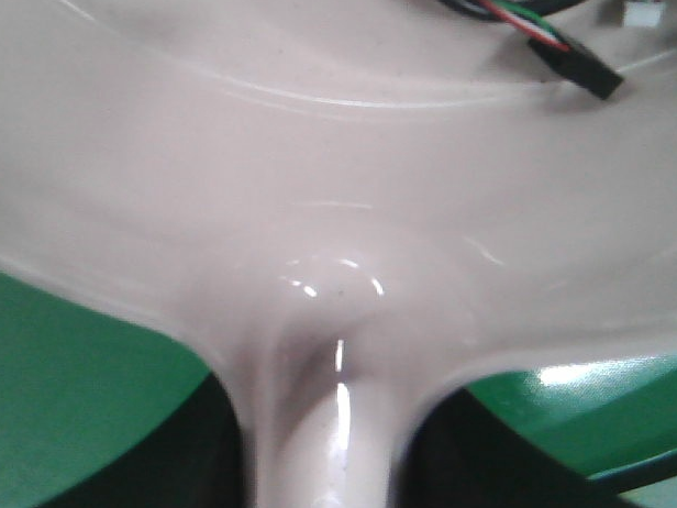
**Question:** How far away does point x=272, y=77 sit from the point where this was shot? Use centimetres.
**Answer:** about 12.3 cm

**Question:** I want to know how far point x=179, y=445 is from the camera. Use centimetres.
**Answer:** about 7.4 cm

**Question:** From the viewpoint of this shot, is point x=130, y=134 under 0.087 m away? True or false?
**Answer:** false

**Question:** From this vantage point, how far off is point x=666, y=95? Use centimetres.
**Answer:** about 11.5 cm

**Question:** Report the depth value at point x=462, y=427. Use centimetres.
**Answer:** about 8.0 cm

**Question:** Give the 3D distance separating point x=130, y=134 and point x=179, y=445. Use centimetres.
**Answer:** about 6.8 cm

